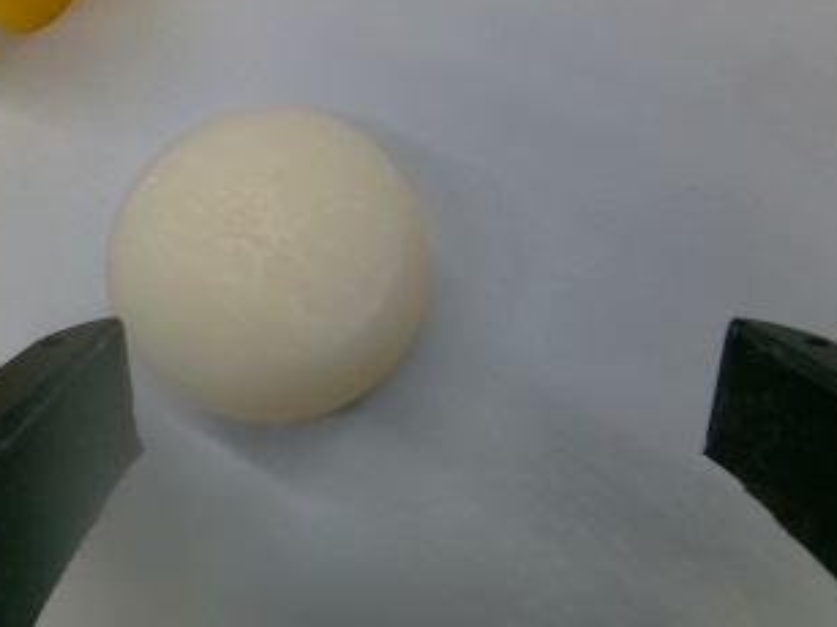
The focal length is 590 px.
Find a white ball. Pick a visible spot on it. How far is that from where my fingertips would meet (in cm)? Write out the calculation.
Where the fingertips would meet: pixel (410, 345), depth ~ 11.2 cm
White ball: pixel (271, 263), depth ~ 11.3 cm
Ahead = object depth - fingertip depth = 11.3 - 11.2 = 0.1 cm
Right of the fingertips ~ -2.7 cm
Down from the fingertips ~ -1.6 cm
Distance = sqrt(ahead**2 + right**2 + down**2) = sqrt(0.1**2 + (-2.7)**2 + (-1.6)**2) = 3.1 cm
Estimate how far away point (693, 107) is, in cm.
15.4
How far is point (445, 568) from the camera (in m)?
0.128
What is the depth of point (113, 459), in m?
0.087
